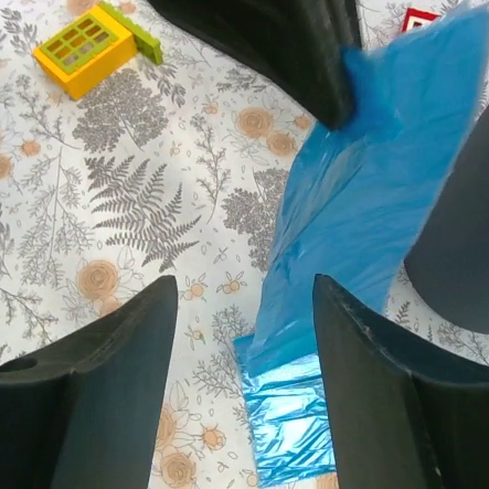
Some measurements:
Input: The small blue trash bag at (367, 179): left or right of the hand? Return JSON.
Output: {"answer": "right"}
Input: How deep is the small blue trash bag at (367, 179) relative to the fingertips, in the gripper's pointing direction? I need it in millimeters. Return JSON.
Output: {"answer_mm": 24}
